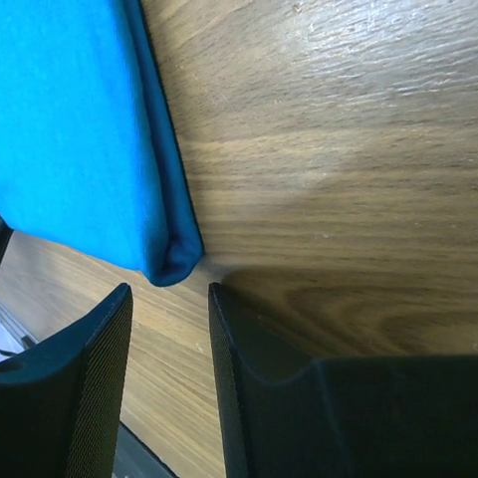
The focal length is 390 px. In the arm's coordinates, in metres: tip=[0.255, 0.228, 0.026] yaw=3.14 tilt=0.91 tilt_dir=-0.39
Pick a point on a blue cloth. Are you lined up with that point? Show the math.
Blue cloth: pixel (70, 131)
Spot straight below the gripper: (198, 277)
Offset right in the image ≈ -0.061 m
Offset up in the image ≈ 0.048 m
Image right, in the arm's axes = (cos(yaw), sin(yaw)) = (cos(3.14), sin(3.14)) = (-1.000, 0.002)
Image up, in the arm's axes = (-sin(yaw), cos(yaw)) = (-0.002, -1.000)
Move = offset right · image right + offset up · image up = -0.061 · (-1.000, 0.002) + 0.048 · (-0.002, -1.000) = (0.061, -0.048) m
Target = tip + move = (0.255, 0.228) + (0.061, -0.048) = (0.316, 0.180) m
Length of the move = √(0.061² + (-0.048)²) = 0.078 m
Lined up (within 0.02 m)? 0.078 ≥ 0.02, so no
